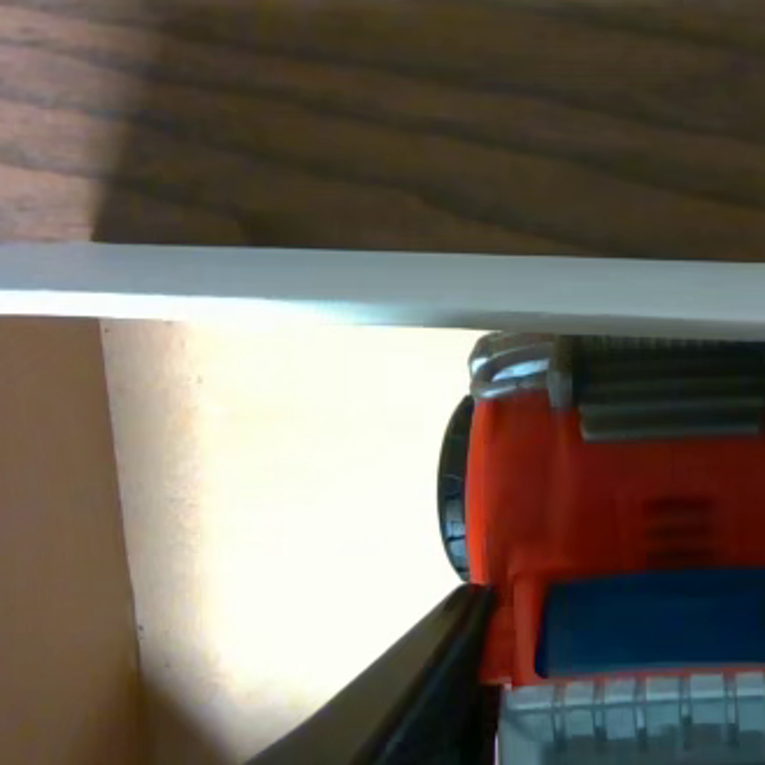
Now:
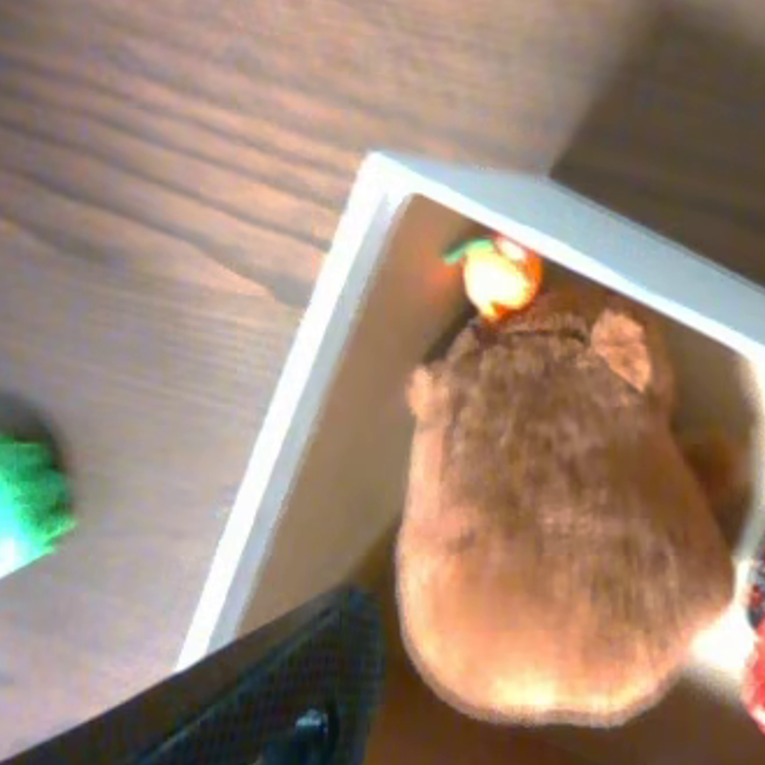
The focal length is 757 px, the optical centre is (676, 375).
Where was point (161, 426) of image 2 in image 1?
out of view
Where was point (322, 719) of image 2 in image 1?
on the gripper
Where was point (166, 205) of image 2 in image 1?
out of view
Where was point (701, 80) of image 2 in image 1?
out of view
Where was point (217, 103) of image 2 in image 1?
out of view
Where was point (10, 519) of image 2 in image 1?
out of view
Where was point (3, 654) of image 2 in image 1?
out of view
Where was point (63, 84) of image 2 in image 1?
out of view
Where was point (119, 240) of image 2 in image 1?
out of view
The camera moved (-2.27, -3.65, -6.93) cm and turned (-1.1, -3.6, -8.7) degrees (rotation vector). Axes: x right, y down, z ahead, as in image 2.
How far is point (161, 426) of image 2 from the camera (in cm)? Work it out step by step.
Same point in image 1: out of view, so can't triangulate
Estimated depth ≈ 27.7 cm
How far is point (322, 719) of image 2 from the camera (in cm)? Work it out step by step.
Same point in image 1: it moves with the camera, so can't triangulate
Estimated depth ≈ 8.3 cm
